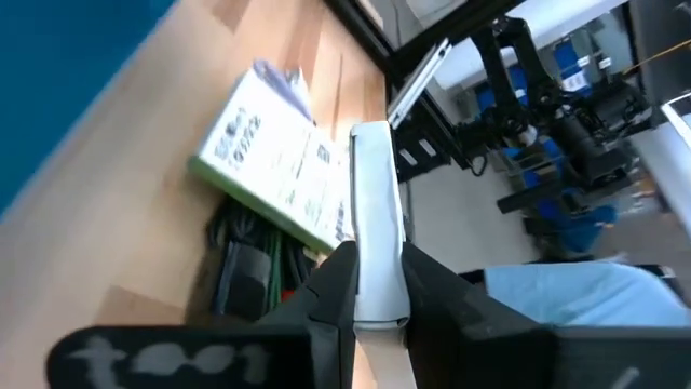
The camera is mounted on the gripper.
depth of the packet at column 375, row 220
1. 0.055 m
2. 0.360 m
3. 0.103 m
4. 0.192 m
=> 3. 0.103 m
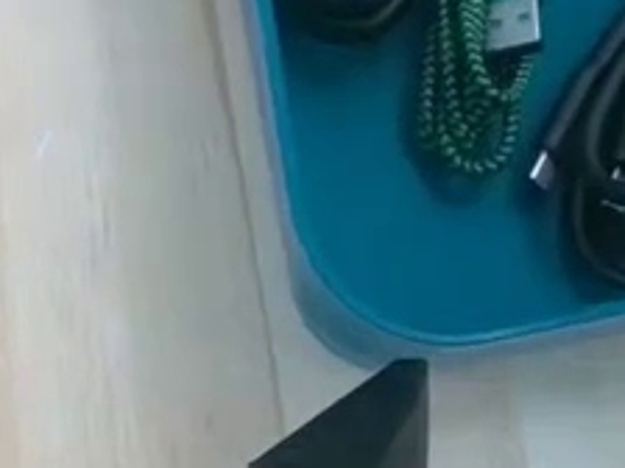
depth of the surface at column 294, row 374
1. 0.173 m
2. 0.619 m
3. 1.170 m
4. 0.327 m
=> 1. 0.173 m
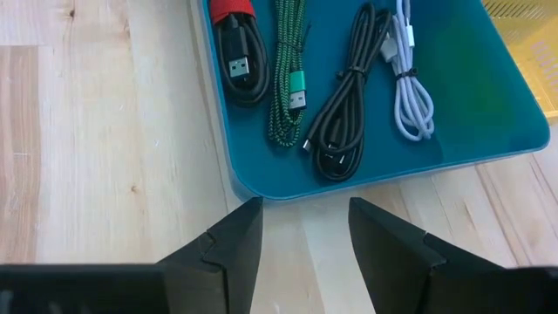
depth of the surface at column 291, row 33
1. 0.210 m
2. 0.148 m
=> 1. 0.210 m
